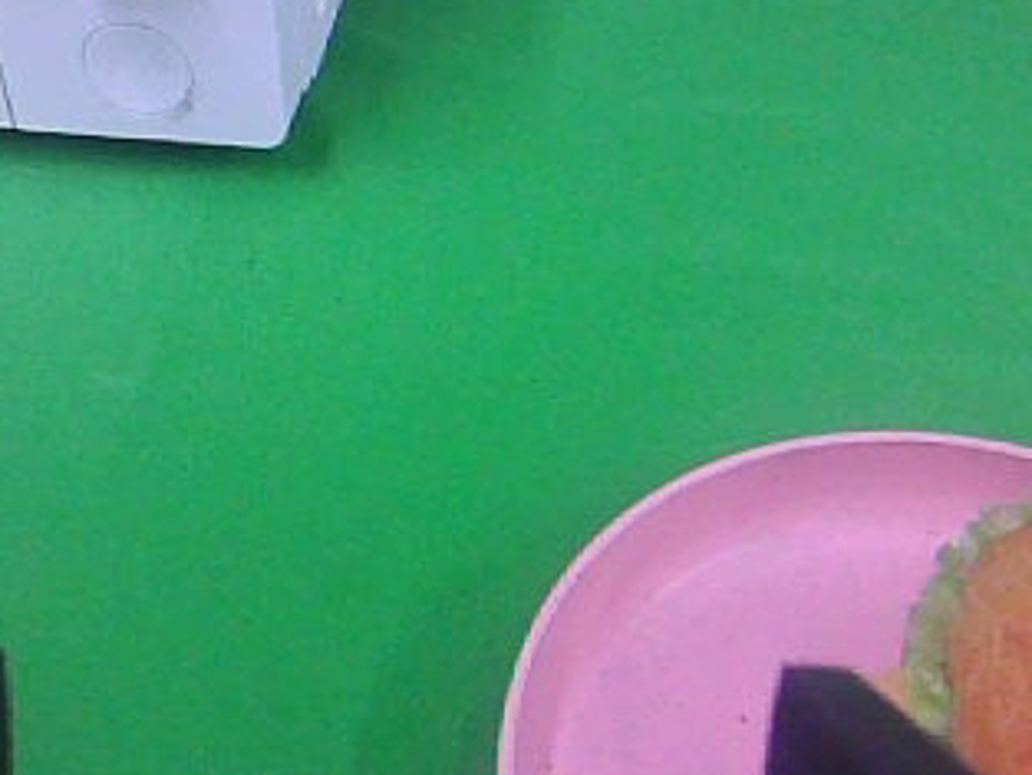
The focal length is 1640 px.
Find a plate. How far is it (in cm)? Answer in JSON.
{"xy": [783, 552], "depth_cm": 42.6}
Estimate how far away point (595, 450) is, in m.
0.461
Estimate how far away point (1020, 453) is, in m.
0.417
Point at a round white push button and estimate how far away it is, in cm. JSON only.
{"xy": [140, 64], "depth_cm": 51.2}
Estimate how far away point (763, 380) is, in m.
0.472
